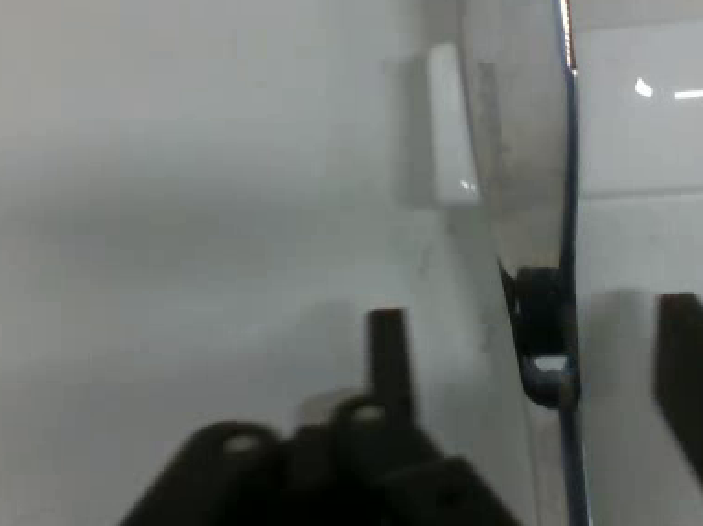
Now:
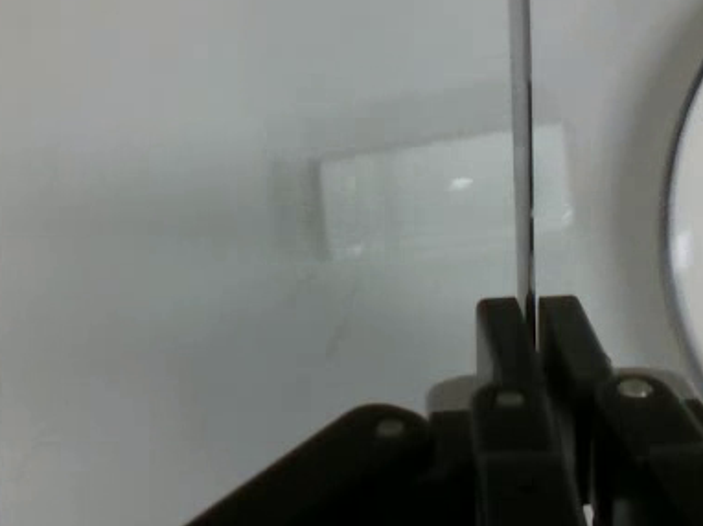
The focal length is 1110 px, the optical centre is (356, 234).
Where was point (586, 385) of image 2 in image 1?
on the gripper
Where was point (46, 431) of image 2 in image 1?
[35, 491]
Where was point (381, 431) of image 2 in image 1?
on the gripper
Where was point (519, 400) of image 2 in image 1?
on the gripper
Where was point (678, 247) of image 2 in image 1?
out of view
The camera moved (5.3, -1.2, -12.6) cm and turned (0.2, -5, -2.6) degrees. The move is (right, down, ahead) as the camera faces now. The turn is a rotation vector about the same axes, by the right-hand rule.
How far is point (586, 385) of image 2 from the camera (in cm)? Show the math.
Match in image 1: it moves with the camera, so can't triangulate
Depth by eye ≈ 16.1 cm
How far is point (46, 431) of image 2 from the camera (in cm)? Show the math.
Match in image 1: (35, 491)
Lens distortion: small
Corrected for the turn = (35, 491) rotated by (-0.2, 5, 2.6) degrees = (126, 477)
Parallax in x = 126 - 46 = 80 px
Pixels from centre = 126 - 356 = -230 px
Depth = (focal length * move right - pixels from centre * move ahead) / parallax = (1110 * 5.3 - (-230) * (-12.6)) / 80 = (5883 - 2898) / 80 = 2985 / 80 = 37.3 cm
